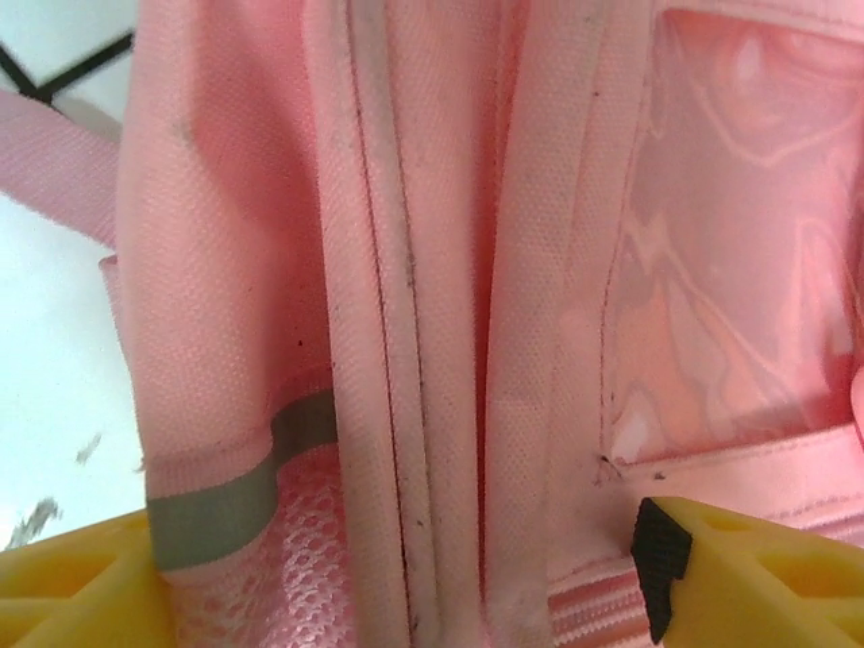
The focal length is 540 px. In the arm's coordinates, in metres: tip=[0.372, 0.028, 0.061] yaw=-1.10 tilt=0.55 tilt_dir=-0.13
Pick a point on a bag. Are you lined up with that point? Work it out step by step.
Bag: at (532, 246)
Where the gripper would land: (437, 521)
Gap right in the image ≈ 0.009 m
Gap up in the image ≈ 0.046 m
Image right, in the arm's axes = (cos(yaw), sin(yaw)) = (cos(-1.10), sin(-1.10)) = (0.454, -0.891)
Image up, in the arm's axes = (-sin(yaw), cos(yaw)) = (0.891, 0.454)
Move = gap right × image right + gap up × image up = 0.009 × (0.454, -0.891) + 0.046 × (0.891, 0.454) = (0.045, 0.013) m
Target = tip + move = (0.372, 0.028) + (0.045, 0.013) = (0.417, 0.041) m
Length of the move = √(0.045² + 0.013²) = 0.047 m
Lined up (within 0.02 m)? 0.047 ≥ 0.02, so no
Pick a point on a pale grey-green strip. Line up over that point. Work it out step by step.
Pale grey-green strip: at (199, 527)
Where the gripper would land: (437, 521)
Gap right in the image ≈ -0.038 m
Gap up in the image ≈ 0.008 m
Image right, in the arm's axes = (cos(yaw), sin(yaw)) = (cos(-1.10), sin(-1.10)) = (0.454, -0.891)
Image up, in the arm's axes = (-sin(yaw), cos(yaw)) = (0.891, 0.454)
Move = gap right × image right + gap up × image up = -0.038 × (0.454, -0.891) + 0.008 × (0.891, 0.454) = (-0.010, 0.037) m
Target = tip + move = (0.372, 0.028) + (-0.010, 0.037) = (0.362, 0.065) m
Length of the move = √((-0.010)² + 0.037²) = 0.038 m
Lined up already (within 0.02 m)? 0.038 ≥ 0.02, so no
